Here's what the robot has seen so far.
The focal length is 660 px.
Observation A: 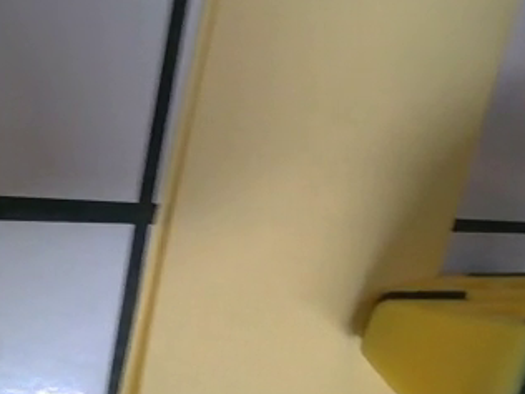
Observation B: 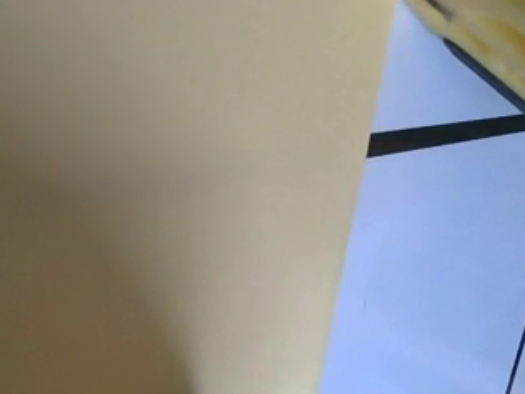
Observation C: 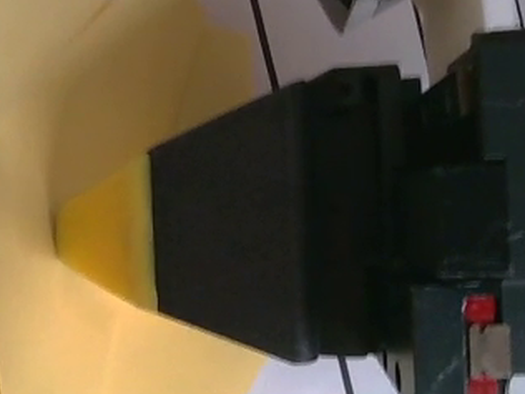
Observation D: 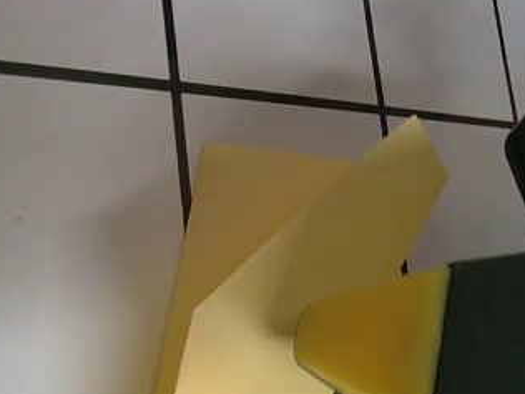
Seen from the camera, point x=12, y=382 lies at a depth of 6 inches.
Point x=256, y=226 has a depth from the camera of 8 inches.
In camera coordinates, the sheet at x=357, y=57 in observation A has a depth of 6 inches.
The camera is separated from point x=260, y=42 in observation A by 5 inches.
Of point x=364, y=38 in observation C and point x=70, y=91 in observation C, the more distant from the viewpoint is point x=364, y=38 in observation C.
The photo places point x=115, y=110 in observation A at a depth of 4 inches.
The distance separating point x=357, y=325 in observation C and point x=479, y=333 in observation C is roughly 1 inch.
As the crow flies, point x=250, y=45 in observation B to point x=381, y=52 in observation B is 1 inch.
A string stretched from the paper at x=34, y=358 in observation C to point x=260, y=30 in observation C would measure 5 inches.
